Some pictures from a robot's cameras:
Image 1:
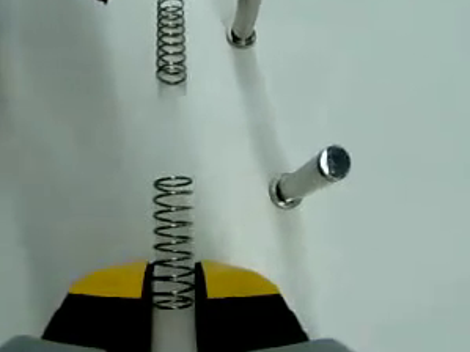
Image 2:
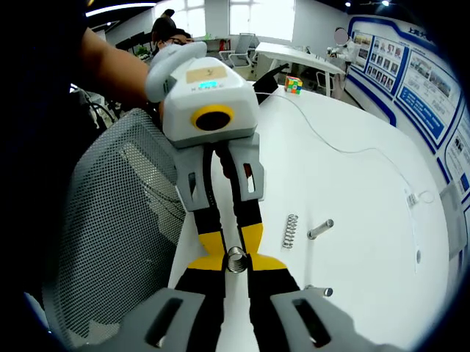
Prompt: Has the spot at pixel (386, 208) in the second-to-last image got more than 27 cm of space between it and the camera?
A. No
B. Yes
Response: A

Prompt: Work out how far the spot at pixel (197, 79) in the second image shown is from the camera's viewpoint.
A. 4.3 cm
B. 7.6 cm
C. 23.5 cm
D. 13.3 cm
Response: B

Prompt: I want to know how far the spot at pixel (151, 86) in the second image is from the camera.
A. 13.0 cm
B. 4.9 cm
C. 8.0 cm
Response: C

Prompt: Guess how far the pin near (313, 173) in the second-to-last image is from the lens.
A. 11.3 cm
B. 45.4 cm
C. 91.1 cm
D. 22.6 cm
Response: A

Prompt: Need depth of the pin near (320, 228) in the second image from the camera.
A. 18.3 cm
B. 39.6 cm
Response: A

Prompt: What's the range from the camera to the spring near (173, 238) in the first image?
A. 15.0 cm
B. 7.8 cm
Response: A

